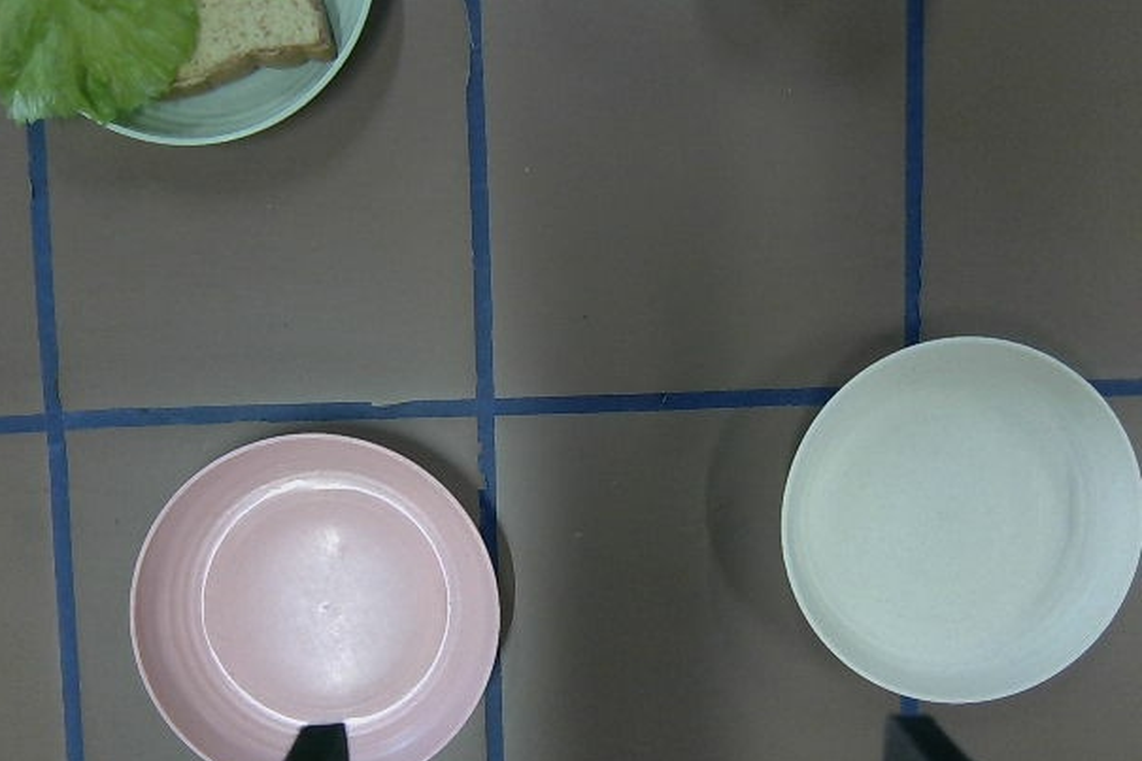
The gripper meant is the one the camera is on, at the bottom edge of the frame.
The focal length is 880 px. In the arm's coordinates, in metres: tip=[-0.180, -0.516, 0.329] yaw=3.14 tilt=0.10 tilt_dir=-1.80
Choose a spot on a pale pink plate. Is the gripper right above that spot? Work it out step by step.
Pale pink plate: pixel (316, 608)
Going straight down, the gripper lands at: (557, 512)
Error right in the image ≈ -0.140 m
Error up in the image ≈ -0.053 m
Image right, in the arm's axes = (cos(yaw), sin(yaw)) = (cos(3.14), sin(3.14)) = (-1.000, 0.002)
Image up, in the arm's axes = (-sin(yaw), cos(yaw)) = (-0.002, -1.000)
Move = error right · image right + error up · image up = -0.140 · (-1.000, 0.002) + (-0.053) · (-0.002, -1.000) = (0.140, 0.053) m
New position = tip + move = (-0.180, -0.516) + (0.140, 0.053) = (-0.040, -0.463) m
Distance to move = √(0.140² + 0.053²) = 0.150 m
Lined up (within 0.02 m)? 0.150 ≥ 0.02, so no
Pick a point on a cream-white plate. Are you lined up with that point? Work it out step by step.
Cream-white plate: pixel (963, 516)
Going straight down, the gripper lands at: (557, 512)
Error right in the image ≈ 0.232 m
Error up in the image ≈ -0.007 m
Image right, in the arm's axes = (cos(yaw), sin(yaw)) = (cos(3.14), sin(3.14)) = (-1.000, 0.002)
Image up, in the arm's axes = (-sin(yaw), cos(yaw)) = (-0.002, -1.000)
Move = error right · image right + error up · image up = 0.232 · (-1.000, 0.002) + (-0.007) · (-0.002, -1.000) = (-0.232, 0.007) m
New position = tip + move = (-0.180, -0.516) + (-0.232, 0.007) = (-0.412, -0.509) m
Distance to move = √((-0.232)² + 0.007²) = 0.232 m
Lined up (within 0.02 m)? 0.232 ≥ 0.02, so no
